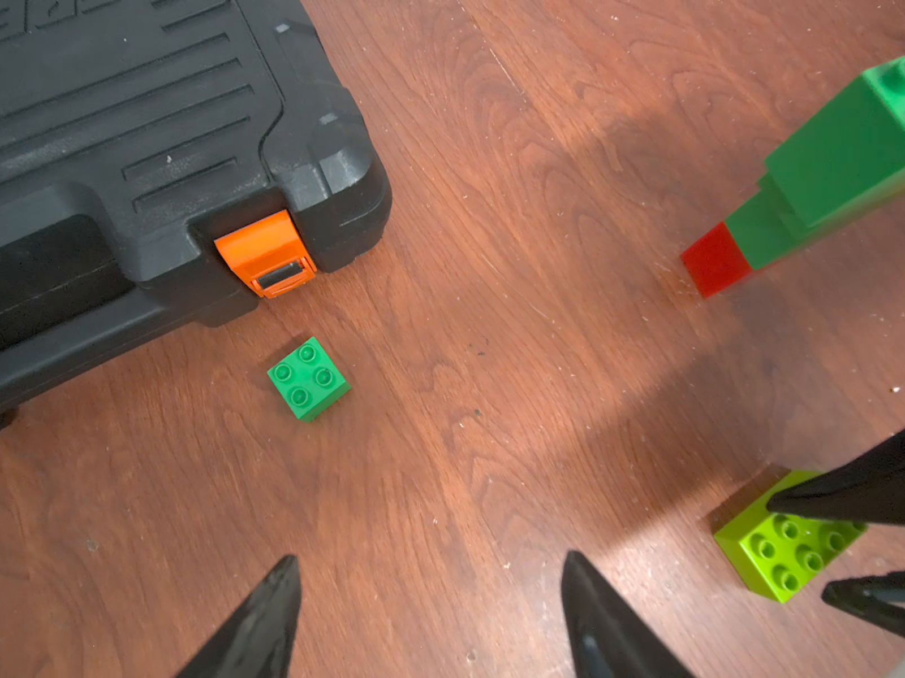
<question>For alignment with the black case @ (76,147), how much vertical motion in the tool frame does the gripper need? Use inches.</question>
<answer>up 3.4</answer>
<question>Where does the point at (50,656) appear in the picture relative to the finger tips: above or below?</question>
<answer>Below.</answer>
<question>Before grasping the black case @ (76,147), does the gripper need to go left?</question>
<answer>Yes.</answer>
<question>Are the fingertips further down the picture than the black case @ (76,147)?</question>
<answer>Yes.</answer>
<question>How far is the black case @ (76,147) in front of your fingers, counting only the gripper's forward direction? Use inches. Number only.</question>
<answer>5.3</answer>
